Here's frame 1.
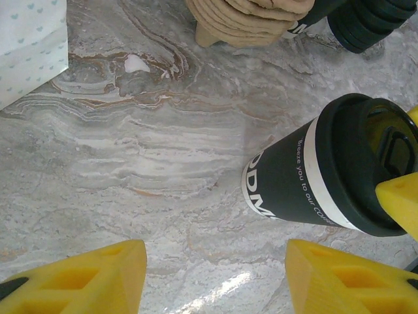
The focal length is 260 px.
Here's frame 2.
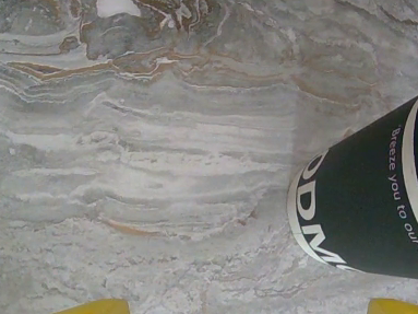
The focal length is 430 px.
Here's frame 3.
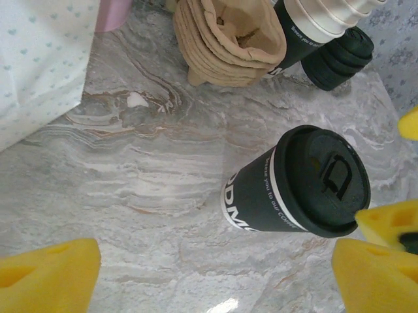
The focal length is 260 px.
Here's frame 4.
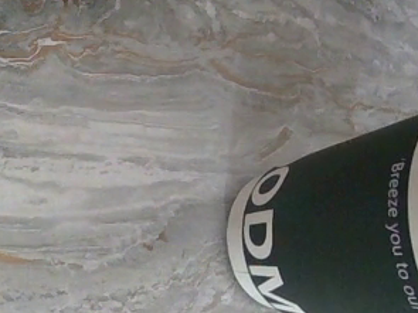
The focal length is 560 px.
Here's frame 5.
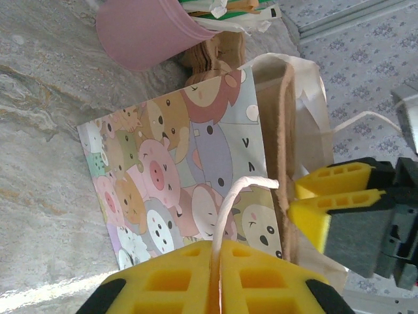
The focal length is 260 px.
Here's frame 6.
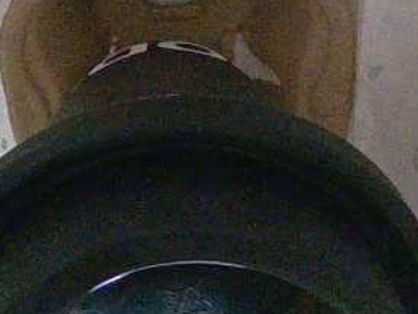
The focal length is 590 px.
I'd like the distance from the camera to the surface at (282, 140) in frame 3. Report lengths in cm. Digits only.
19.6
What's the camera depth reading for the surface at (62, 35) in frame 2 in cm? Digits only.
20.6
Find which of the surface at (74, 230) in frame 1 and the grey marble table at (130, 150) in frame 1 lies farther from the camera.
grey marble table at (130, 150) in frame 1
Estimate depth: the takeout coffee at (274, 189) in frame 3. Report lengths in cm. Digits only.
18.6
